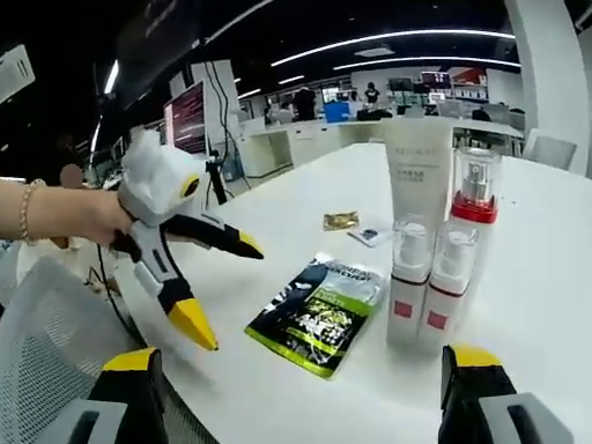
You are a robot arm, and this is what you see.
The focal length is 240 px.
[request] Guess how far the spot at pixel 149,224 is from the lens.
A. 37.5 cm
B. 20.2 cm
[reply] B
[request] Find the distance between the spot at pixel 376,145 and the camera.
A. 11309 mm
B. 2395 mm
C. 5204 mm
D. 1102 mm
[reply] D
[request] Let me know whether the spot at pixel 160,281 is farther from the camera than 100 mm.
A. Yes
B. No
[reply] A
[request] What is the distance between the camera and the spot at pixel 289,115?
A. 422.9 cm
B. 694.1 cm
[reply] A
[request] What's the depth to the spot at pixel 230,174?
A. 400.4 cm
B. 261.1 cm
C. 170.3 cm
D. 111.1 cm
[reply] A
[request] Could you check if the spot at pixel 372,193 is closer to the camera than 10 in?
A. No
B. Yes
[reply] A
